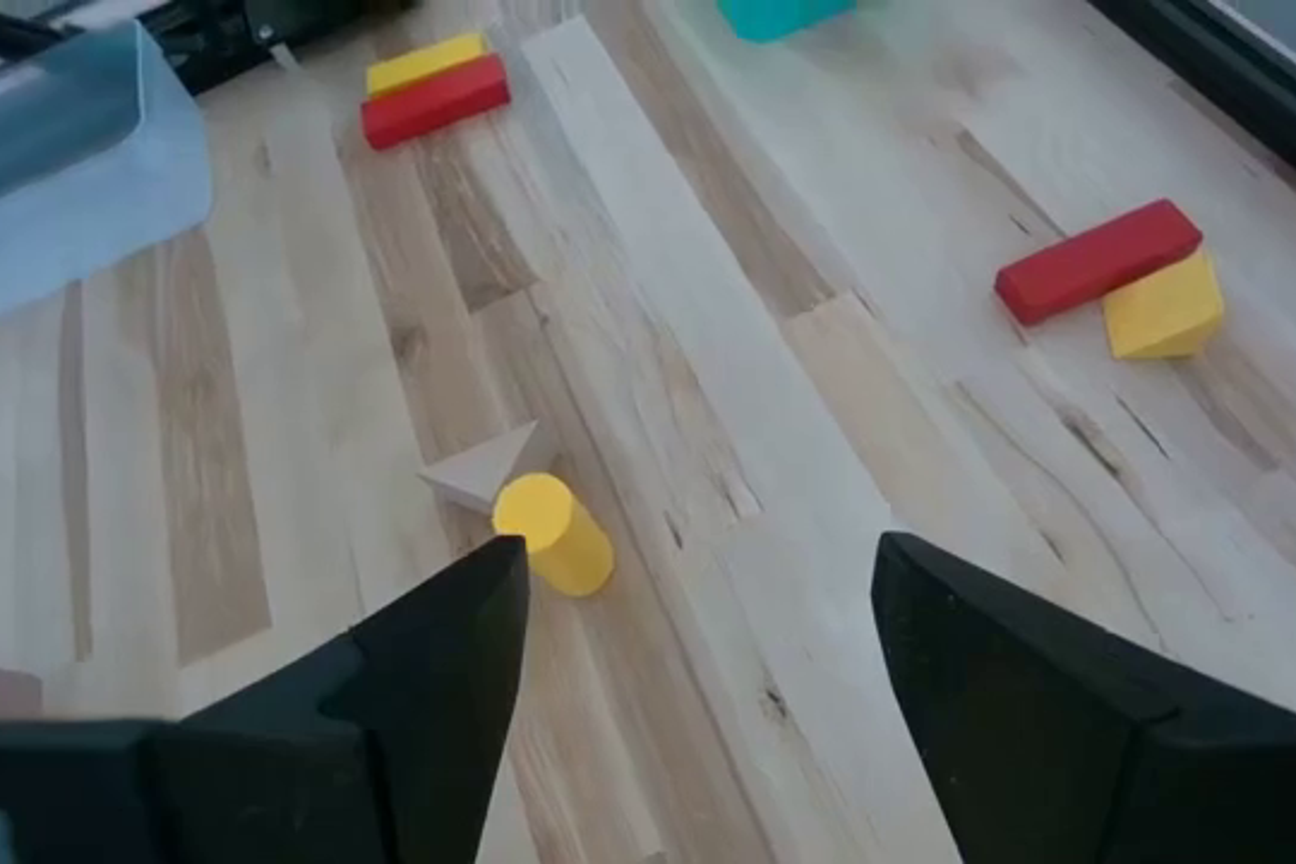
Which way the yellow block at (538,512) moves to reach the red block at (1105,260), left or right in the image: right.
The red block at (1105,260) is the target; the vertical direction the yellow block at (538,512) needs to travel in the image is up.
